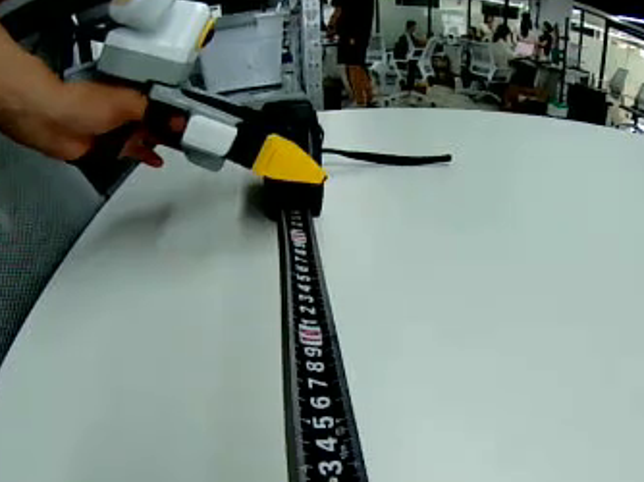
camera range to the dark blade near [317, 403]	0.150 metres
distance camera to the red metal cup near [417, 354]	not in this picture
